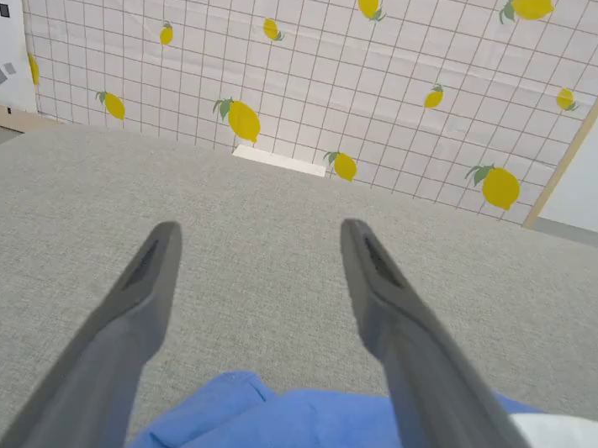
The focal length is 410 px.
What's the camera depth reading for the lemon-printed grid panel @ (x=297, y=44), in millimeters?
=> 831
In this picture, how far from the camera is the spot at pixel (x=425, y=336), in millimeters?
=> 75
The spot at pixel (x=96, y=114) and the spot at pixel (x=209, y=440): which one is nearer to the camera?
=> spot at pixel (x=209, y=440)
